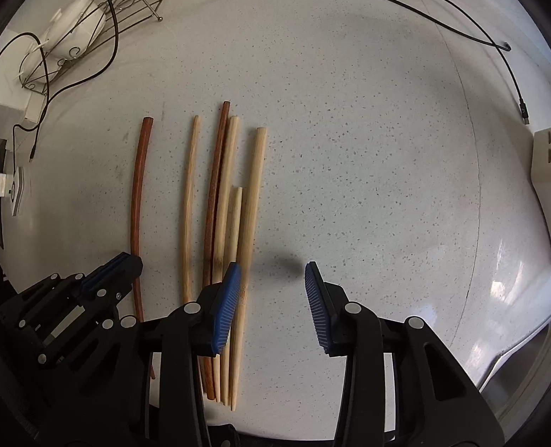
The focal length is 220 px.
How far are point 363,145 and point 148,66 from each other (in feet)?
0.646

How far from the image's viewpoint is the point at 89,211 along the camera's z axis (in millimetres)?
152

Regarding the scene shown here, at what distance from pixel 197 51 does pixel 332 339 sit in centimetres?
20.9

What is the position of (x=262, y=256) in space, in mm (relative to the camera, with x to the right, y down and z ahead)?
(-8, 20, 134)

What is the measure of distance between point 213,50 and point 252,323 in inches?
8.28

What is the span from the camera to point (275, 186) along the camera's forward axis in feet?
0.426

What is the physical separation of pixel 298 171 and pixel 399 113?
0.274ft

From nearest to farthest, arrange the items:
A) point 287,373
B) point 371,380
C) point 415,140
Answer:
point 371,380
point 415,140
point 287,373

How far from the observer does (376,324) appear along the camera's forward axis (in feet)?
0.211

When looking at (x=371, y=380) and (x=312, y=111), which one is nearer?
(x=371, y=380)

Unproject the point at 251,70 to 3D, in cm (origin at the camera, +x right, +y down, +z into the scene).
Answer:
(-1.6, -10.8, 12.5)

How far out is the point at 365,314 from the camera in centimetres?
7.0

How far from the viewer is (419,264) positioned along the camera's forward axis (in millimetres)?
122

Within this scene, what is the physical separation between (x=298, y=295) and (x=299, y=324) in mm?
23

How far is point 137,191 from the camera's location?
0.135 meters

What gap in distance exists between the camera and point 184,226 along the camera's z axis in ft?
0.445

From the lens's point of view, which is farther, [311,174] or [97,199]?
[97,199]

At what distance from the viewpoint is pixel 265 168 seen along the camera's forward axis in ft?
0.424

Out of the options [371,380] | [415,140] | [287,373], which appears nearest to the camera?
[371,380]

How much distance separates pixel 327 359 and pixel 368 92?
0.628ft

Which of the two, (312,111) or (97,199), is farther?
(97,199)

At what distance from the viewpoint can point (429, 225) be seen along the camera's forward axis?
0.119 meters

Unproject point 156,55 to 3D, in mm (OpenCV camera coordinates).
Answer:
(-110, -155, 133)
